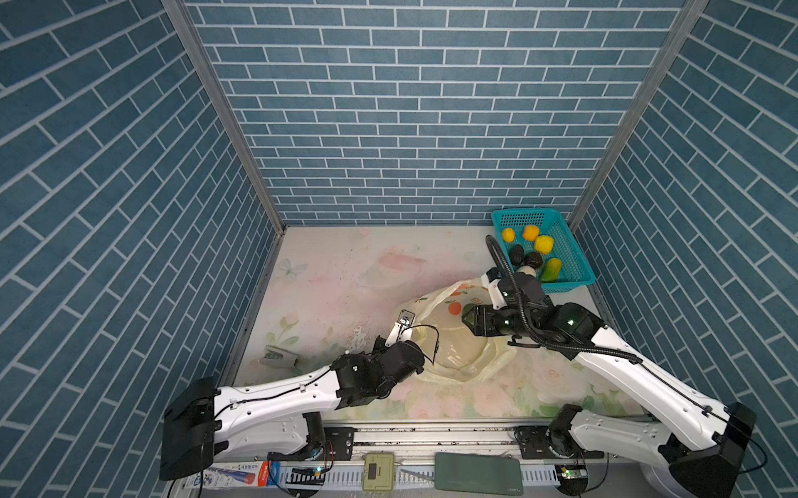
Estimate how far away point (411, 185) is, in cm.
112.6
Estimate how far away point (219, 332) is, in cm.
89.3
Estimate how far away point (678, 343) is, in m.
0.770
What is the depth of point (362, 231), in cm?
123.0
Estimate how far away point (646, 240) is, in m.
0.876
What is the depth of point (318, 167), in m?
1.069
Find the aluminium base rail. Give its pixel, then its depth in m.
(413, 445), 0.768 m
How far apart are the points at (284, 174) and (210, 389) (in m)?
0.825
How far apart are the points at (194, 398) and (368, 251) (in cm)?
77.2
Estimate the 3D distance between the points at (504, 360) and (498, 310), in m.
0.176
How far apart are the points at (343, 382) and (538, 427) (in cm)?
54.5
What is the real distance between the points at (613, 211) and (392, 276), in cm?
77.8
